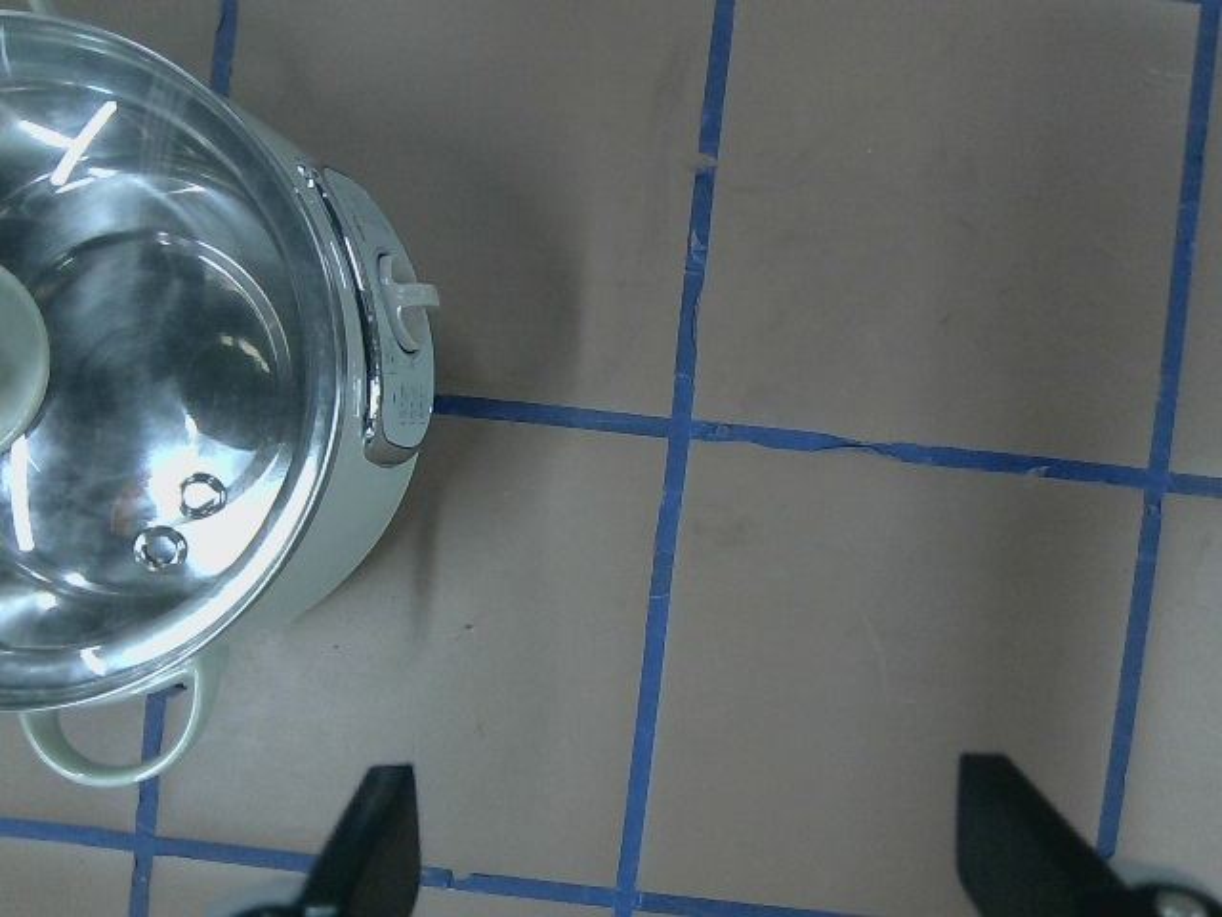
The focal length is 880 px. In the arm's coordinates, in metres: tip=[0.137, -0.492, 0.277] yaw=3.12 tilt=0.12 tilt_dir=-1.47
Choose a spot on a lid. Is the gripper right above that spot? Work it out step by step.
Lid: pixel (167, 463)
Going straight down, the gripper lands at: (651, 590)
Gap right in the picture: about -0.217 m
Gap up in the picture: about 0.064 m
Picture right, in the arm's axes = (cos(yaw), sin(yaw)) = (cos(3.12), sin(3.12)) = (-1.000, 0.022)
Picture up, in the arm's axes = (-sin(yaw), cos(yaw)) = (-0.022, -1.000)
Move = gap right * picture right + gap up * picture up = -0.217 * (-1.000, 0.022) + 0.064 * (-0.022, -1.000) = (0.216, -0.069) m
Target = tip + move = (0.137, -0.492) + (0.216, -0.069) = (0.353, -0.561) m
Length of the move = sqrt(0.216^2 + (-0.069)^2) = 0.227 m
Lined up (within 0.02 m)? 0.227 >= 0.02, so no
